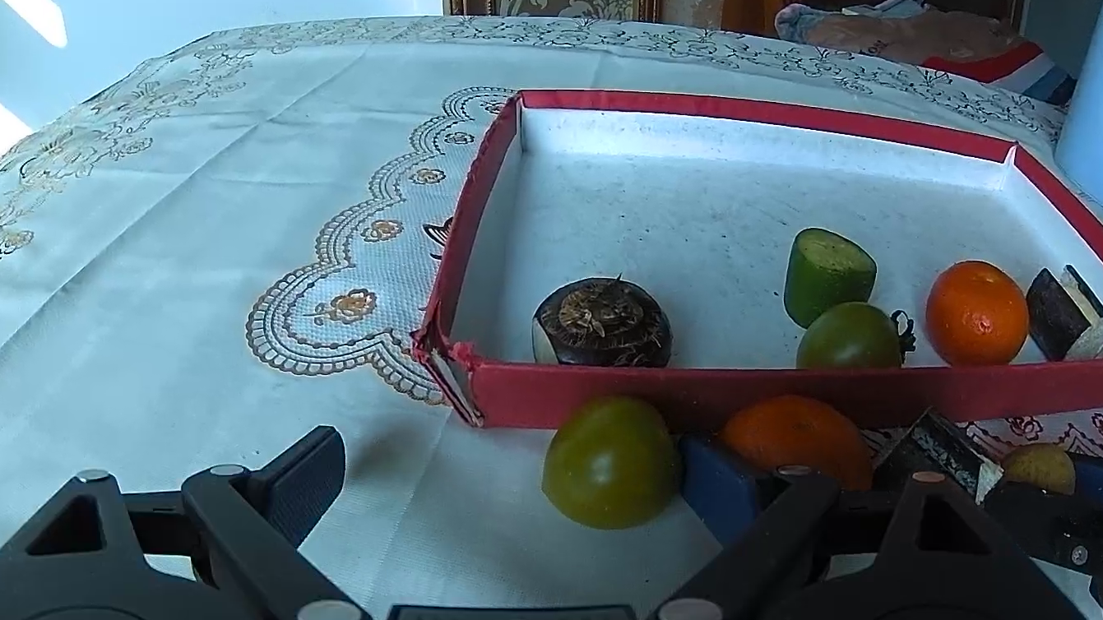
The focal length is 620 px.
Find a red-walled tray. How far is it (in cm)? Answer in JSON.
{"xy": [762, 154], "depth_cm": 30.8}
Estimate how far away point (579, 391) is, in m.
0.16
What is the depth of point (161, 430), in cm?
17.5
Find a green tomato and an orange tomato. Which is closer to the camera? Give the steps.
Green tomato: pixel (611, 469), depth ≈ 13.5 cm
Orange tomato: pixel (977, 316), depth ≈ 17.1 cm
Depths: 13.5 < 17.1
Answer: green tomato
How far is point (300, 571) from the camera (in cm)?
6.6
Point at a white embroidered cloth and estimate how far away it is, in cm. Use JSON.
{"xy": [187, 276], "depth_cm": 24.3}
